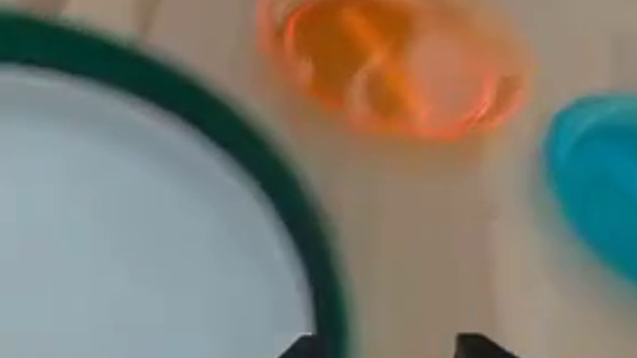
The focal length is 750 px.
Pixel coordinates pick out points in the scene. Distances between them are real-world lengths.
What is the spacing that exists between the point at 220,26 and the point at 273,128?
0.273 feet

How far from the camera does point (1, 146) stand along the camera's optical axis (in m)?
0.261

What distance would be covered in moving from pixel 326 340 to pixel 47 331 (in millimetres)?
87

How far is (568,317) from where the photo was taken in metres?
0.325

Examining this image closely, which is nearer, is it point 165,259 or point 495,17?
point 165,259

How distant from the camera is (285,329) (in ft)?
0.788

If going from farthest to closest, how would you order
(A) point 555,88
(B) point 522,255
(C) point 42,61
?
1. (A) point 555,88
2. (B) point 522,255
3. (C) point 42,61

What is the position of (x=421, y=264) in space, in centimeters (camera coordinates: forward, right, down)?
(33.1, 4.5, 3.8)

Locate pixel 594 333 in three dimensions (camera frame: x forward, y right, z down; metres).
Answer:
(0.321, 0.120, 0.067)

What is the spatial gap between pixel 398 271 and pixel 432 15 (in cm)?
20.1

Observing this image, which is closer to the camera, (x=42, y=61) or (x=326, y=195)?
(x=42, y=61)

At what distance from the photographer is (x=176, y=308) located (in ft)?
0.798

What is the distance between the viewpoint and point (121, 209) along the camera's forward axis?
0.262 metres

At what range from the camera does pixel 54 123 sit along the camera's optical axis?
272 mm

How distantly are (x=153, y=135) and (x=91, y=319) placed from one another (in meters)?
0.076

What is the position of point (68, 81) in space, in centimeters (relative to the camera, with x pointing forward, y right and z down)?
(28.1, -9.4, -3.6)

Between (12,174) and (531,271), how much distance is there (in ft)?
0.733

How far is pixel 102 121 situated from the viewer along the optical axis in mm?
277

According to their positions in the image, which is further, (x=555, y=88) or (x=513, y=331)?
(x=555, y=88)

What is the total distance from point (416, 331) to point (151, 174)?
124 millimetres

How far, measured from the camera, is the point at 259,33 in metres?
0.418

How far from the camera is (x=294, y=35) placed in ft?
1.386

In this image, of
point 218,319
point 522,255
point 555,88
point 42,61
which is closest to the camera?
point 218,319
